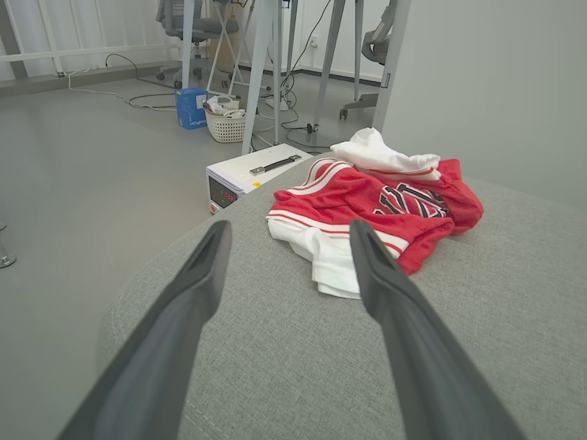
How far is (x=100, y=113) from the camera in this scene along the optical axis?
1.906m

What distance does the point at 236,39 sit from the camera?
2243 mm

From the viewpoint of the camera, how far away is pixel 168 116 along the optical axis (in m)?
1.900

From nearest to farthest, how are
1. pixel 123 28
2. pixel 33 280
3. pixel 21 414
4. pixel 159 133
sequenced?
pixel 21 414
pixel 33 280
pixel 159 133
pixel 123 28

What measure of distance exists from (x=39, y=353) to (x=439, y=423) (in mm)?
827

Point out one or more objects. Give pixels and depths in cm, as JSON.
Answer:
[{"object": "small basket", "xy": [226, 125], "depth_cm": 143.5}]

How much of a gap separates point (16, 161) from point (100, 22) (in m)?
1.635

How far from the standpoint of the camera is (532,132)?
1.981 ft

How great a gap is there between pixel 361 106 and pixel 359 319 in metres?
2.127

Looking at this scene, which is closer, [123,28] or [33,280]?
[33,280]

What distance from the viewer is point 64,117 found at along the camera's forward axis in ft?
6.014

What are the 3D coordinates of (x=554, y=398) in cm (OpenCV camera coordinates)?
(17.6, 12.1, 20.4)

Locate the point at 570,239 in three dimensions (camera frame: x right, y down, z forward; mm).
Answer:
(313, 22, 343)

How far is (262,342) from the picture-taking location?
0.238 metres

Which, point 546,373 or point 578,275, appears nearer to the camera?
point 546,373

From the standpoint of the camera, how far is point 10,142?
1458 mm

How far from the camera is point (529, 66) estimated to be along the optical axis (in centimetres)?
55.8

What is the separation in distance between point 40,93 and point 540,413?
3324 mm
